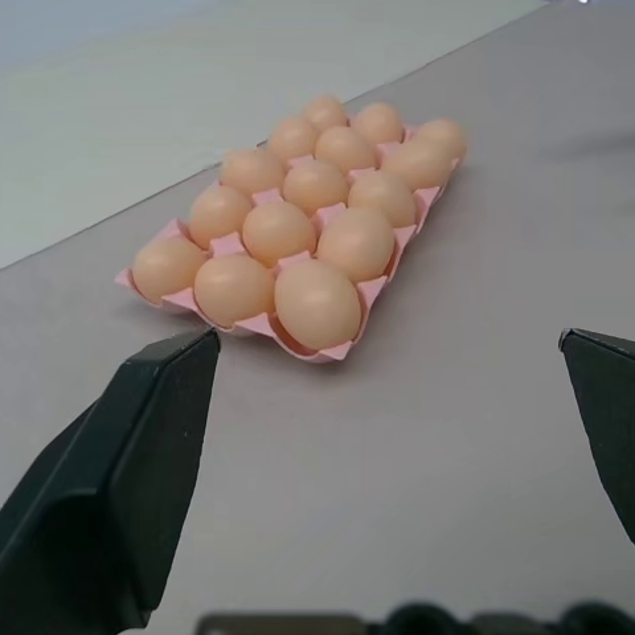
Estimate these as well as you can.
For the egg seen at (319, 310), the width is 3.9 cm.
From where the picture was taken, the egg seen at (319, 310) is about 23.6 cm away.
